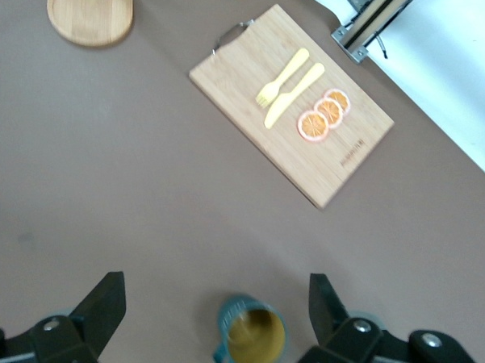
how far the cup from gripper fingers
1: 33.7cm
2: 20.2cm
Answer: 1: 33.7cm
